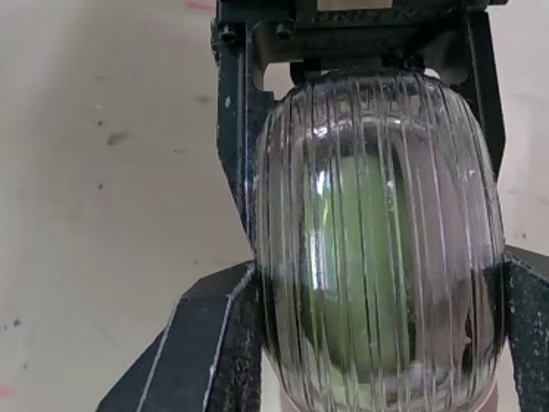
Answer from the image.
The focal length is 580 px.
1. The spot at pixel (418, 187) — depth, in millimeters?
Maybe 93 millimeters.
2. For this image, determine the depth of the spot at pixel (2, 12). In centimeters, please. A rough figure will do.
Approximately 26 centimeters.
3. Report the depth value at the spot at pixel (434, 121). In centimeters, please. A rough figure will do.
10 centimeters.
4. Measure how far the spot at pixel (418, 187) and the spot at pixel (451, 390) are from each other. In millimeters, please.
Somewhere around 33 millimeters.
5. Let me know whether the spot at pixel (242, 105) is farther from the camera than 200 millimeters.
Nope.
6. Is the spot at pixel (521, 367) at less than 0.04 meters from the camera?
Nope.
